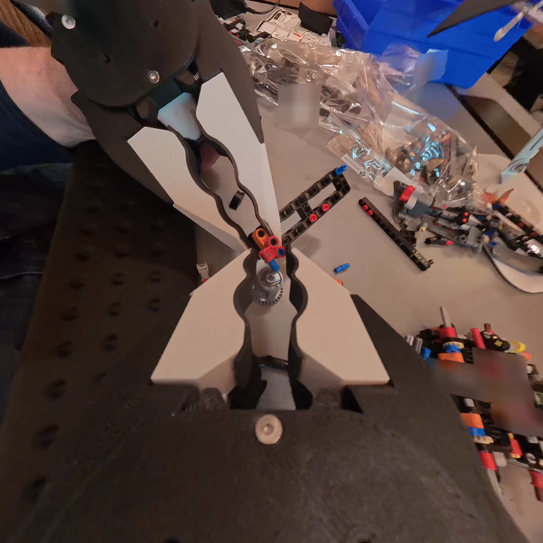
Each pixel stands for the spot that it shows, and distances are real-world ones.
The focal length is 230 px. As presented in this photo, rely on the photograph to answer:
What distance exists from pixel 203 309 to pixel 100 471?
0.049 meters

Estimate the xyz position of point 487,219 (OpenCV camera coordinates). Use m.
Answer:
(0.262, -0.064, 0.277)

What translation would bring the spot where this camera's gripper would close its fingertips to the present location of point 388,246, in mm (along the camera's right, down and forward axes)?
(126, -12, 93)

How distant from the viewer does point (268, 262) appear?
14.8 centimetres

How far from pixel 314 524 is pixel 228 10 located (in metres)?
0.641

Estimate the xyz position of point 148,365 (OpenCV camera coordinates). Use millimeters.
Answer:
(-36, 27, 66)

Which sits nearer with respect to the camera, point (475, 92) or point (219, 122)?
point (219, 122)

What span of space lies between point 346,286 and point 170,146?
0.176 meters

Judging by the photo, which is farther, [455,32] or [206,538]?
[455,32]

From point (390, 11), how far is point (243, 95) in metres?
0.430

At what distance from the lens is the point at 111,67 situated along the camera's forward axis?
0.117m

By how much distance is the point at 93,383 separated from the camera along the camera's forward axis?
13.0 cm

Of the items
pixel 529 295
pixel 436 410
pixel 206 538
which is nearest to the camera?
pixel 206 538

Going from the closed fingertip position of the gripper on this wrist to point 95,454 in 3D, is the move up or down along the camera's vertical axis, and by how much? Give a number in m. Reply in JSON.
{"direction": "down", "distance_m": 0.054}

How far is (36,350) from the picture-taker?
0.132m

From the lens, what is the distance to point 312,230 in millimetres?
237

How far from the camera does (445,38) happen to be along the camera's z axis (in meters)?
0.396

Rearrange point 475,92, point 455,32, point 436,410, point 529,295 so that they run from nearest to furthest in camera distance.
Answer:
point 436,410 < point 529,295 < point 455,32 < point 475,92

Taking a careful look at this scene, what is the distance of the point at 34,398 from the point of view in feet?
0.403

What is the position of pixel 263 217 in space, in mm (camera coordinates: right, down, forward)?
(-5, -35, 145)

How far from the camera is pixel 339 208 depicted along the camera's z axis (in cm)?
25.8

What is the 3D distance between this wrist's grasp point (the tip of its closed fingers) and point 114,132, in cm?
11.2

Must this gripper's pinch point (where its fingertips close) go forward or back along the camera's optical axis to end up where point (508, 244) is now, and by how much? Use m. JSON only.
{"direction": "forward", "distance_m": 0.116}

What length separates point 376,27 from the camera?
1.220 ft

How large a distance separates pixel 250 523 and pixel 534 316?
0.342 m

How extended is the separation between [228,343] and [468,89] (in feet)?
2.356

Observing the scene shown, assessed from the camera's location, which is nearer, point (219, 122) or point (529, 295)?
point (219, 122)
